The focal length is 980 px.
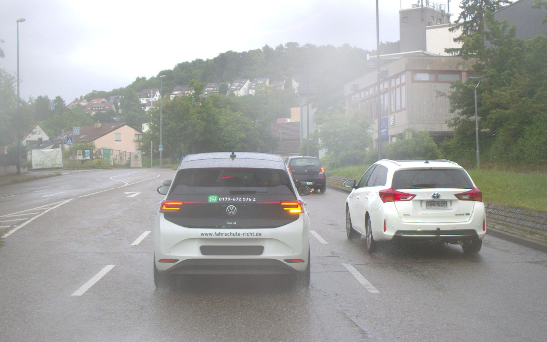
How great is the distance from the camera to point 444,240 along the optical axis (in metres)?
13.8

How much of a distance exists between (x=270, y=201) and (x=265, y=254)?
55 cm

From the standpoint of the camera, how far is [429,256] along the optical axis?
14225 mm

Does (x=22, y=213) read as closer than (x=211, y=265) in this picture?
No

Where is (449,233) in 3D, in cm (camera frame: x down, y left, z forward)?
(93, -251, 1377)

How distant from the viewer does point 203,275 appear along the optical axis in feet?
33.2

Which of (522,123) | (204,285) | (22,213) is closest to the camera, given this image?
(204,285)

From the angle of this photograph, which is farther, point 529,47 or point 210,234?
point 529,47

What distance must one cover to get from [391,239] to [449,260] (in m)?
0.88

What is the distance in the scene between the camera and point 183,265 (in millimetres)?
10103

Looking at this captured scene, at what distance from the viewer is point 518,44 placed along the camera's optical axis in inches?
1973

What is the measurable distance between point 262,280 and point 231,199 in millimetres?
883

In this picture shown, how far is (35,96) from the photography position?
63.6 m

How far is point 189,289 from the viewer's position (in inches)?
400

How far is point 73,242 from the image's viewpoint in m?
16.9

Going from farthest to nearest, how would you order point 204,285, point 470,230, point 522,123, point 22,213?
point 522,123 > point 22,213 > point 470,230 > point 204,285

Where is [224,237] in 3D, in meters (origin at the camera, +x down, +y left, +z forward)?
(0.72, 0.48, 10.02)

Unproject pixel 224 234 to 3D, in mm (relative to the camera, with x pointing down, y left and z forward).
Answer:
(684, 489, 10057)

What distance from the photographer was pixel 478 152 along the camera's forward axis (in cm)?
5141

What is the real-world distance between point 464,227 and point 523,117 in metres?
34.0

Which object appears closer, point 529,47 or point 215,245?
point 215,245

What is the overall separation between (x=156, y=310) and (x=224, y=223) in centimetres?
112

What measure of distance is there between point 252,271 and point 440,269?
4.07m
